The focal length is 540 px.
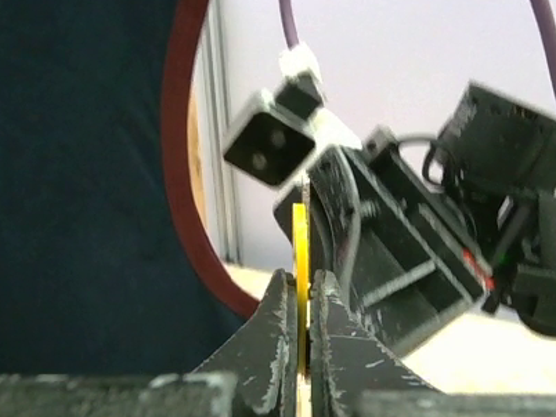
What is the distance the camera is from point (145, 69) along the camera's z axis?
0.312 m

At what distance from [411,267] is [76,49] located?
0.220m

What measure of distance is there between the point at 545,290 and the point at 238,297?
0.196m

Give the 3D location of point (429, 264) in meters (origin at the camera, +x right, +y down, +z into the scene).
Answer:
(0.067, 0.025, 0.236)

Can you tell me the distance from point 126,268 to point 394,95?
550 millimetres

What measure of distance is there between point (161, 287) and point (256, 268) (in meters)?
0.670

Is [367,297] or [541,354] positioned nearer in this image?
[367,297]

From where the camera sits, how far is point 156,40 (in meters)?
0.306

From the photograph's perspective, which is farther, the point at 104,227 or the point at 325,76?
the point at 325,76

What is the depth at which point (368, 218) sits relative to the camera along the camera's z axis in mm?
248

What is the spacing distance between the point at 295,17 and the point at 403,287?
688 mm

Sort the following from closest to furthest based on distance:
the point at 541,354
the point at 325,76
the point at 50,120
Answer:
the point at 50,120
the point at 541,354
the point at 325,76

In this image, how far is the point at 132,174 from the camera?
0.332m

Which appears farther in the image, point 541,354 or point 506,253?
point 541,354

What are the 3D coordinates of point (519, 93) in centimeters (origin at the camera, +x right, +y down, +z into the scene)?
(31.7, -15.1, 69.2)

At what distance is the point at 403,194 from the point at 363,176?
0.086 feet

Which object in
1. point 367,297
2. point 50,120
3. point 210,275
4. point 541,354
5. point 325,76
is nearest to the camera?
point 367,297

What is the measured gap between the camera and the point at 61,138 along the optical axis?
32.9 centimetres

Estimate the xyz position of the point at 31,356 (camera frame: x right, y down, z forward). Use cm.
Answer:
(-17.3, 10.5, 38.6)

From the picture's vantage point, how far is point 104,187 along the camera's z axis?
33.5cm

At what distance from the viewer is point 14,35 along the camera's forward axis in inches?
12.21

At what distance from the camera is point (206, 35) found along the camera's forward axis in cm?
90.7

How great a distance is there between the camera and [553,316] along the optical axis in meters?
0.304
